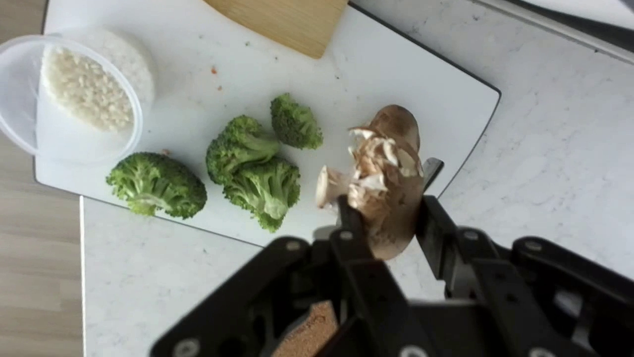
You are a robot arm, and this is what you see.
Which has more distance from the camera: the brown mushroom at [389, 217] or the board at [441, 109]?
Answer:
The board
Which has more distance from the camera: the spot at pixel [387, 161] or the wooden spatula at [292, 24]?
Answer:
The wooden spatula at [292, 24]
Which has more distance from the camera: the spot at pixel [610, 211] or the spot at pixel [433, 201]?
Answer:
The spot at pixel [610, 211]
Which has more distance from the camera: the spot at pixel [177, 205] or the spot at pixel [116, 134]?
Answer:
The spot at pixel [177, 205]
